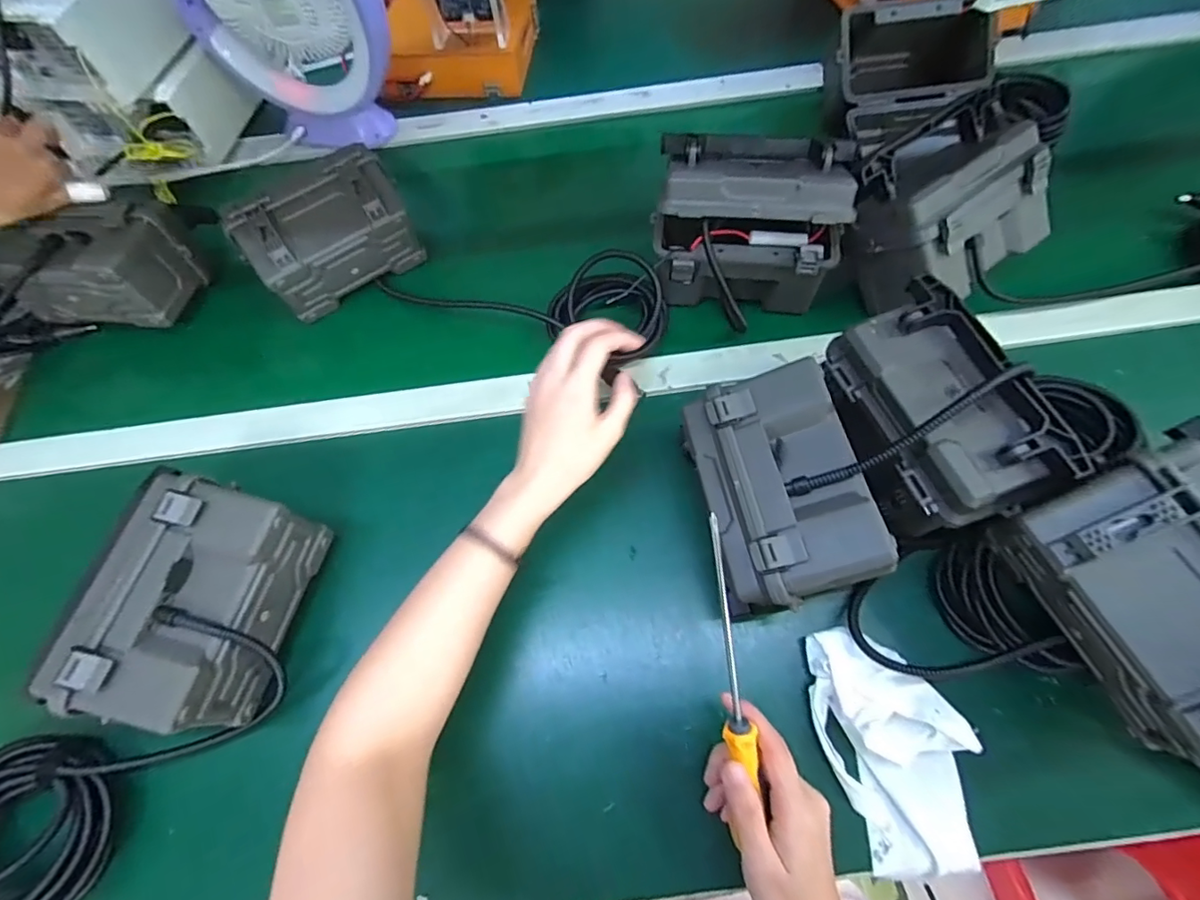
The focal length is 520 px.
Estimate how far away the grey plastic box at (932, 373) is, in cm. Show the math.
Edge pixels: (911, 281), (1063, 490)
Actual size ≈ 20.1 cm
Size in pixels = sqrt((1063 - 911)^2 + (490 - 281)^2) = 258 px
Distance = focal length * actual size / size in pixels = 520 * 20.1 / 258 = 40.5 cm
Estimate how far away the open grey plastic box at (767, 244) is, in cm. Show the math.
Edge pixels: (652, 218), (855, 218)
Actual size ≈ 19.9 cm
Size in pixels = 855 - 652 = 203 px
Distance = focal length * actual size / size in pixels = 520 * 19.9 / 203 = 51.0 cm
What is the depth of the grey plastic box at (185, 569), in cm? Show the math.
Edge pixels: (234, 488), (127, 726)
Actual size ≈ 20.5 cm
Size in pixels = sqrt((234 - 127)^2 + (726 - 488)^2) = 261 px
Distance = focal length * actual size / size in pixels = 520 * 20.5 / 261 = 40.8 cm
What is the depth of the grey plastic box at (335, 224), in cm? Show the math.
Edge pixels: (253, 272), (399, 194)
Actual size ≈ 17.8 cm
Size in pixels = sqrt((399 - 253)^2 + (272 - 194)^2) = 166 px
Distance = focal length * actual size / size in pixels = 520 * 17.8 / 166 = 55.8 cm
